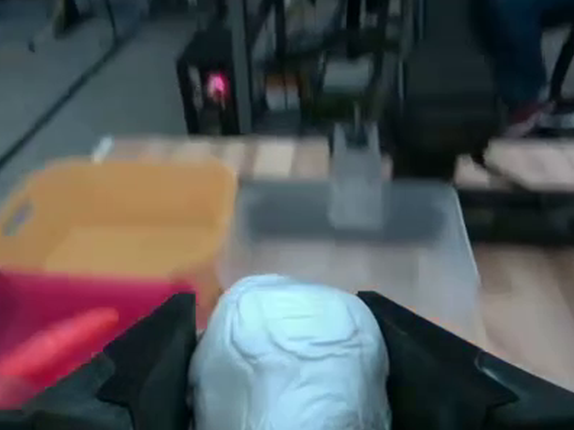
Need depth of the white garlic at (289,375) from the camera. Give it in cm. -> 7.9
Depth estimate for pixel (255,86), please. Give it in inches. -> 73.3
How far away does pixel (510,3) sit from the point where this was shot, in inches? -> 66.2
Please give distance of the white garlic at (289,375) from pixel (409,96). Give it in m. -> 0.332
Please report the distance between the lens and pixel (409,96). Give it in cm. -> 37.5
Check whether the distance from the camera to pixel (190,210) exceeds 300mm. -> yes
